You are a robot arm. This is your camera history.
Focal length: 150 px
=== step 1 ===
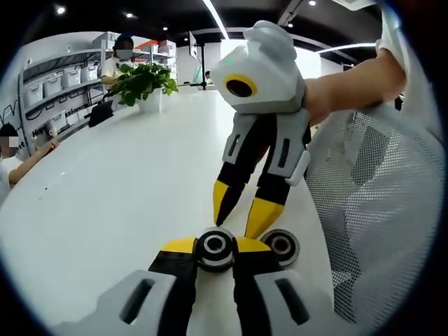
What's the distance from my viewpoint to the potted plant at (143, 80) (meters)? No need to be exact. about 0.55 meters
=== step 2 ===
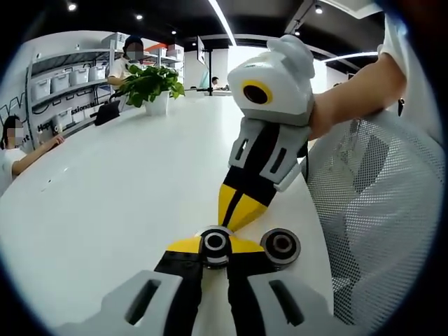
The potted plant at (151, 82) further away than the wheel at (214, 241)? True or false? true
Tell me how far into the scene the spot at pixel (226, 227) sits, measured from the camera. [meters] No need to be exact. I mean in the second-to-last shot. about 0.16 meters
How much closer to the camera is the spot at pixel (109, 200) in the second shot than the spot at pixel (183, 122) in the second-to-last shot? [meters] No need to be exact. 0.30 meters
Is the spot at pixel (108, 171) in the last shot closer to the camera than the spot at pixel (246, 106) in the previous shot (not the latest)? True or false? false
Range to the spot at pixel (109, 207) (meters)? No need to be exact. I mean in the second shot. about 0.17 meters
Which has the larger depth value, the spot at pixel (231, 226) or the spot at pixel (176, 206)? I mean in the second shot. the spot at pixel (176, 206)
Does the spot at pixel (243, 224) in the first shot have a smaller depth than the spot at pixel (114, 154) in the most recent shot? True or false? true
